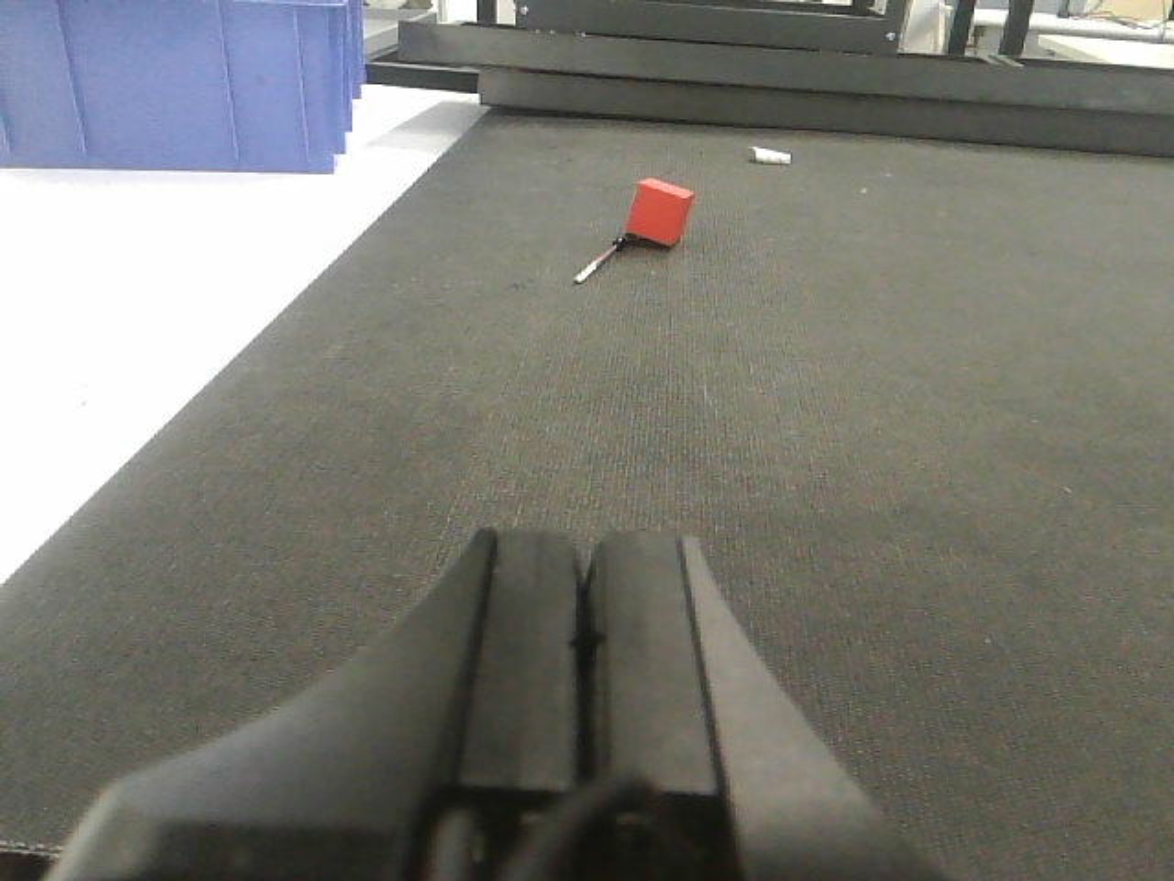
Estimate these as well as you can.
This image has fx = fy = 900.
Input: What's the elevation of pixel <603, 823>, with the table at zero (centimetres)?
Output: around 14.0 cm
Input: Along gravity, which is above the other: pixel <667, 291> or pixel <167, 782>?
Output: pixel <167, 782>
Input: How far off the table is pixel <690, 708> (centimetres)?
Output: around 13.8 cm
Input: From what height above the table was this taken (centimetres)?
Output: around 20.1 cm
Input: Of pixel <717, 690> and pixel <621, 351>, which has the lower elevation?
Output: pixel <621, 351>
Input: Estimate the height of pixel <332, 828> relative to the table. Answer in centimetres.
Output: around 14.8 cm
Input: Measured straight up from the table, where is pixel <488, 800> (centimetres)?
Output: around 13.8 cm
